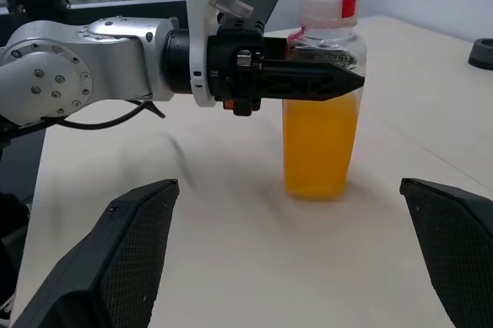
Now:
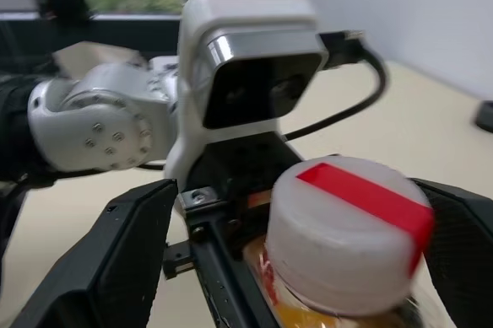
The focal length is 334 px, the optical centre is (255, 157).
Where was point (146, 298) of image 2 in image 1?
on the gripper
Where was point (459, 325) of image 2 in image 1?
on the gripper
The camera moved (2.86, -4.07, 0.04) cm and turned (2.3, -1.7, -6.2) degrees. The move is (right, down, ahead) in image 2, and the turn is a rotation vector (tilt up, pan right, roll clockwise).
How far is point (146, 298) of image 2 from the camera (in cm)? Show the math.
Same point in image 1: it moves with the camera, so can't triangulate
Depth ≈ 7.5 cm
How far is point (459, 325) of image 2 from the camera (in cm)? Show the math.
Same point in image 1: it moves with the camera, so can't triangulate
Depth ≈ 7.4 cm
